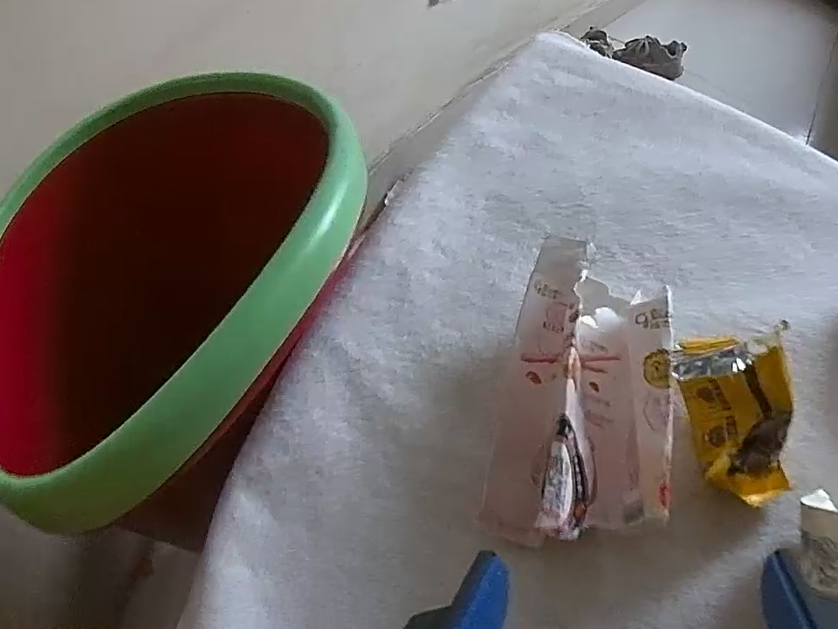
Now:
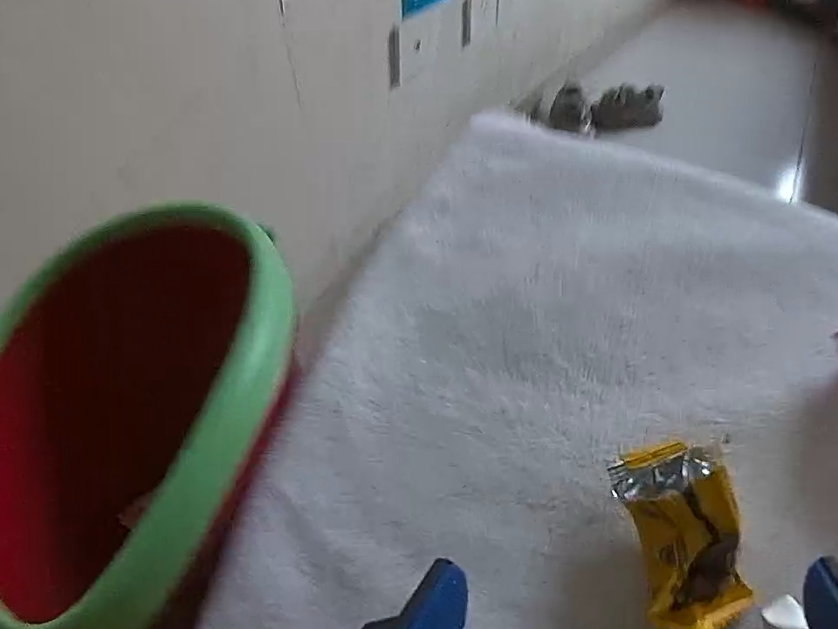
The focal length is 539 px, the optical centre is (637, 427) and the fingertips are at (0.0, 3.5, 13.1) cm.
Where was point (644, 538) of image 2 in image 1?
[693, 420]
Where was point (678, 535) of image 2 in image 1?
[729, 416]
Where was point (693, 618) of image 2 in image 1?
[747, 486]
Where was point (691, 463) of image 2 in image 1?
[745, 352]
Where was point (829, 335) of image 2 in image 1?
out of view
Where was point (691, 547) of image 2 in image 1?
[743, 424]
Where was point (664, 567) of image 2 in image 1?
[712, 447]
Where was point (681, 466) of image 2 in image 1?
[734, 356]
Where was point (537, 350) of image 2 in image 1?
[599, 244]
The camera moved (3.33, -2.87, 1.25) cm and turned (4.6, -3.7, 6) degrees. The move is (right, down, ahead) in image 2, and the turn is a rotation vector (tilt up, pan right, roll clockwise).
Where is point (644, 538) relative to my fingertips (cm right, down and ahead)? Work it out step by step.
Match in image 1: (693, 420)
Lens distortion: small
Without the rotation = (693, 420) rotated by (-4.6, 3.7, -6) degrees = (730, 456)
Parallax in x = 730 − 644 = 86 px
Pixels from centre = 730 − 637 = 93 px
Depth = (focal length × move right − pixels from centre × move ahead) / parallax = (539 × 3.33 − 93 × 1.25) / 86 = (1794.87 − 116.25) / 86 = 1678.62 / 86 = 19.5 cm
Right of the camera = (x − centre x) × depth / focal length = (644 − 637) × 19.5 / 539 = 0.3 cm
Down from the camera = (y − centre y) × depth / focal length = (538 − 427) × 19.5 / 539 = 4.0 cm
Offset = (right, down, depth) − fingertips = (0.3, 4.0, 19.5) − (0.0, 3.5, 13.1) = (0.3, 0.5, 6.4) cm
Between the fingers? no
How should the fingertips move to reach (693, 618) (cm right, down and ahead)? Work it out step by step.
Match in image 1: (747, 486)
Lens distortion: small
Without the rotation = (747, 486) rotated by (-4.6, 3.7, -6) degrees = (793, 517)
Parallax in y = 517 − 618 = -101 px
Pixels from centre = 517 − 427 = 90 px
Depth = (focal length × move down − pixels from centre × move ahead) / parallax = (539 × (-2.87) − 90 × 1.25) / (-101) = (-1546.93 − 112.5) / (-101) = -1659.43 / (-101) = 16.4 cm
Right of the camera ≈ 1.8 cm
Down from the camera ≈ 6.1 cm
Offset = (right, down, depth) − fingertips = (1.8, 6.1, 16.4) − (0.0, 3.5, 13.1) = (1.8, 2.6, 3.3) cm
Between the fingers? no
